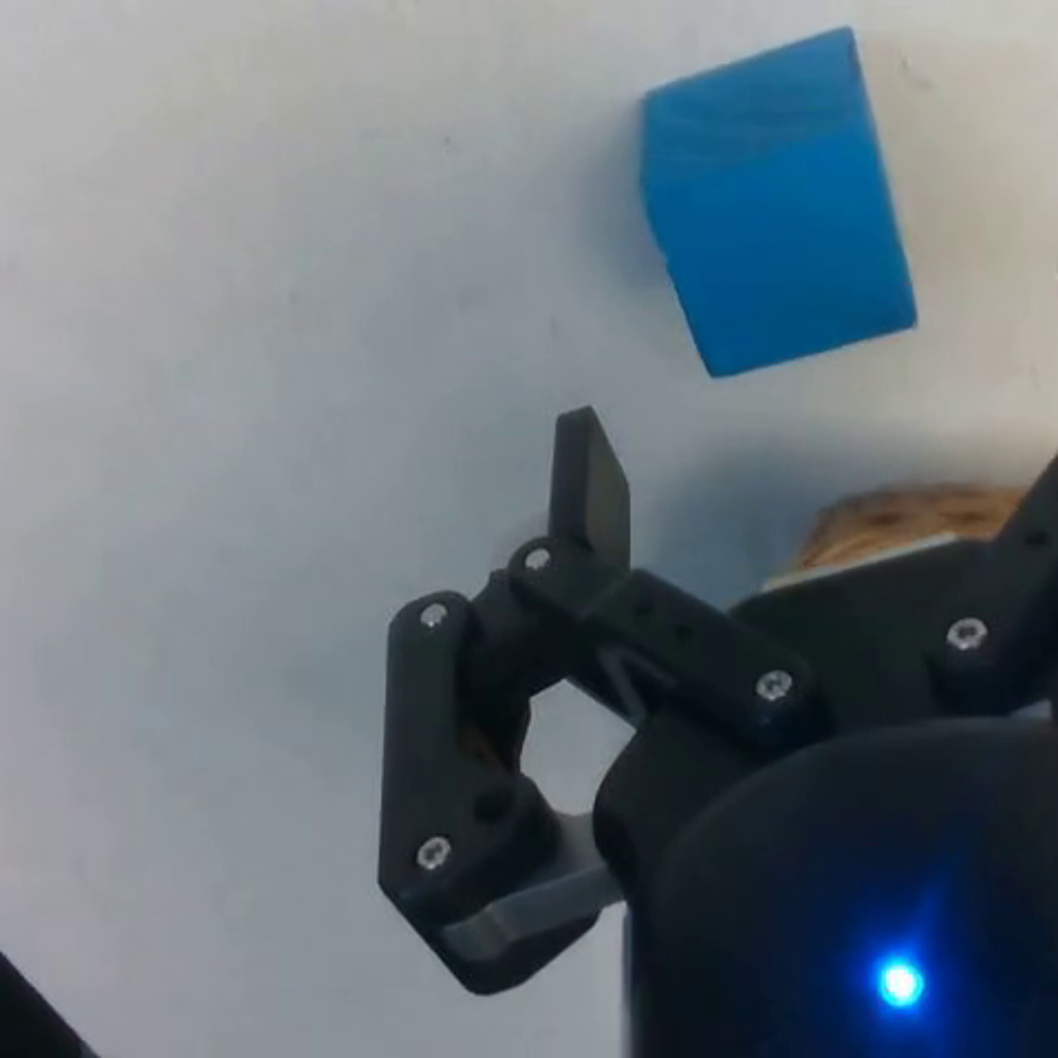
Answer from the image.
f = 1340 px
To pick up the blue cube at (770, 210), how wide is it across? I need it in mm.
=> That'd be about 47 mm.
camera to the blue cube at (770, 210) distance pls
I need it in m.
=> Its depth is about 0.270 m.
